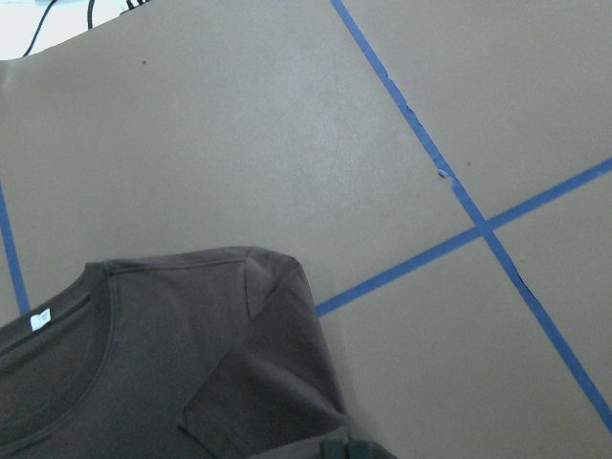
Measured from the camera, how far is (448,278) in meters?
0.367

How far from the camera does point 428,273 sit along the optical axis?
37.1cm

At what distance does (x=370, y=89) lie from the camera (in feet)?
1.433

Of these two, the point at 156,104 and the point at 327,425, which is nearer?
the point at 327,425

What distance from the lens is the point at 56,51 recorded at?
1.637 ft

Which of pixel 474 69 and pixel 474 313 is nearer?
pixel 474 313

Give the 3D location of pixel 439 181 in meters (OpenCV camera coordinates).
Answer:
(0.118, -0.042, 0.396)

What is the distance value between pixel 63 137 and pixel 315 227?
28.4 centimetres

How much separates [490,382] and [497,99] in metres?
0.254

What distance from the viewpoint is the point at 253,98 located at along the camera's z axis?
1.473 ft

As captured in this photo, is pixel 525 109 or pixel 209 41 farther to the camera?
pixel 209 41

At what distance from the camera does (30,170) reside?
451mm

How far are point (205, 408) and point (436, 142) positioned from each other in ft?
1.003

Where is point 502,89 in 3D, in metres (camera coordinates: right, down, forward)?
(0.185, -0.132, 0.419)

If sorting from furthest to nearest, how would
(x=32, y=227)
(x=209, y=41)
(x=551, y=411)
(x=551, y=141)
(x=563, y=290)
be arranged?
(x=209, y=41), (x=32, y=227), (x=551, y=141), (x=563, y=290), (x=551, y=411)

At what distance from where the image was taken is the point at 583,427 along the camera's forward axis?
321 millimetres

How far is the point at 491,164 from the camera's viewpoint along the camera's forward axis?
0.396 m

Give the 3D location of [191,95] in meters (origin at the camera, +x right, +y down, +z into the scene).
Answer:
(-0.120, -0.138, 0.459)

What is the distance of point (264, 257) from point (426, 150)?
17.8 cm

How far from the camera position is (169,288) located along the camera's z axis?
0.393 metres

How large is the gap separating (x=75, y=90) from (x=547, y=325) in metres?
0.512

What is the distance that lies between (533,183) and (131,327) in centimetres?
37.2

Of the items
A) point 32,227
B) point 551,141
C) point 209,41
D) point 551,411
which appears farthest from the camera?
point 209,41
